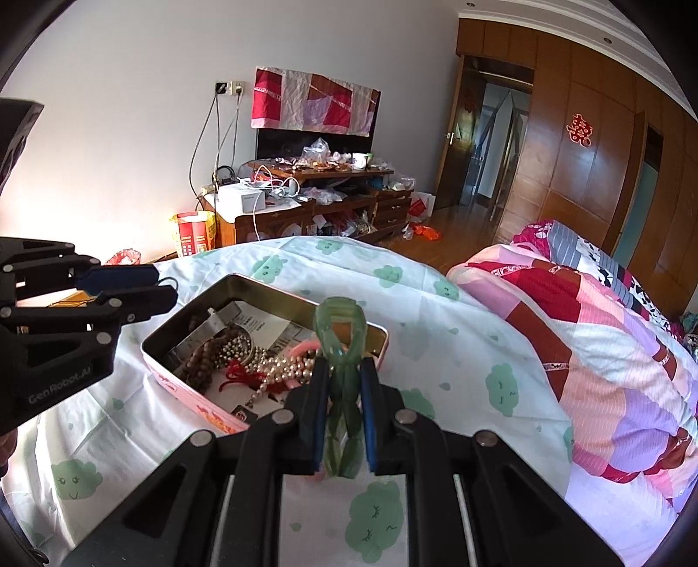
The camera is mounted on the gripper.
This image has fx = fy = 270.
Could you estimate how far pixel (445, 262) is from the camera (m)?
The z-distance from the camera to pixel (445, 262) is 1.921 m.
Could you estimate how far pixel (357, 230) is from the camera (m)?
The z-distance from the camera to pixel (357, 230) is 1.734 m.
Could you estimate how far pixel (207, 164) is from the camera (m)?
The z-distance from the camera to pixel (207, 164) is 1.212 m.
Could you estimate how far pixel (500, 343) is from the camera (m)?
The z-distance from the camera to pixel (500, 343) is 0.313 m.
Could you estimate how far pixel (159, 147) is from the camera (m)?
The z-distance from the camera to pixel (159, 147) is 0.973 m.
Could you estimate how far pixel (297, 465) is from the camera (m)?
The z-distance from the camera to pixel (297, 465) is 0.064 m.
